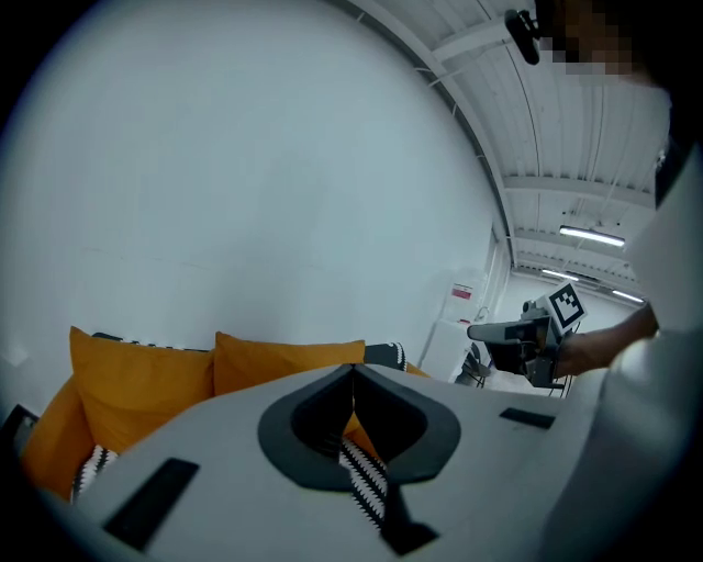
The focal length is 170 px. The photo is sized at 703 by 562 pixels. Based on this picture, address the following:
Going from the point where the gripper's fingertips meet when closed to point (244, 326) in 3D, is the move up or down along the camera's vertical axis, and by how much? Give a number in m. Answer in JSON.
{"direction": "down", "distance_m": 0.106}

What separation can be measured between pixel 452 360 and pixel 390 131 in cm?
160.4

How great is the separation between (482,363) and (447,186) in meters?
2.078

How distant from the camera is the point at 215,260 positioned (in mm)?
443

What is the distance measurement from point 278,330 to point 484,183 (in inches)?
105.50

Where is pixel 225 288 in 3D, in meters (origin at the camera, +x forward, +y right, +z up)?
(0.475, -0.400, -0.020)

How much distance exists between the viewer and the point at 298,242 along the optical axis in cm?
58.5

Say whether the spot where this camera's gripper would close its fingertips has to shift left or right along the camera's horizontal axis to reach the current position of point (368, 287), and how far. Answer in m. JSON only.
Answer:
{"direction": "right", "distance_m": 0.096}

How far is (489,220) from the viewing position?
5.972 feet

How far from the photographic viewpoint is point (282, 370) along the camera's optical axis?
1.384 ft

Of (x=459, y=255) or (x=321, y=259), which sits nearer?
(x=321, y=259)

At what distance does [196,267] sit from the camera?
1.347 ft

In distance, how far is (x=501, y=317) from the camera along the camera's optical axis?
4210 mm

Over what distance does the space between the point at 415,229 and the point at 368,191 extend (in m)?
0.406

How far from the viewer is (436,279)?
119.3 centimetres

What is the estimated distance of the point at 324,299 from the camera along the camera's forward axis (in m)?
0.697

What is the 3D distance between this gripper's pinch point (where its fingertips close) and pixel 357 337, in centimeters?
78.2

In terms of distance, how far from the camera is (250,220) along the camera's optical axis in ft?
1.569

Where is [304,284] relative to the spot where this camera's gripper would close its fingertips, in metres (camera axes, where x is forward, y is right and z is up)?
(0.524, -0.174, 0.042)

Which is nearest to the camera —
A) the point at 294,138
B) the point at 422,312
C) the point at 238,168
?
the point at 238,168

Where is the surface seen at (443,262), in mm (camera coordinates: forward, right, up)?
(1206, 758, 152)

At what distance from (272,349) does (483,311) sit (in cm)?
285.1

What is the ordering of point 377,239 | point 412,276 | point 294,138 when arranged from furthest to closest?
point 412,276 → point 377,239 → point 294,138

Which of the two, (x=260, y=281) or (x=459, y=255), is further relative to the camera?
(x=459, y=255)

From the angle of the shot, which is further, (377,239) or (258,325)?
(377,239)

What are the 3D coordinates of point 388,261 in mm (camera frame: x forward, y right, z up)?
(858, 215, 107)

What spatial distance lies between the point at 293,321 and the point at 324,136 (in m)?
0.755
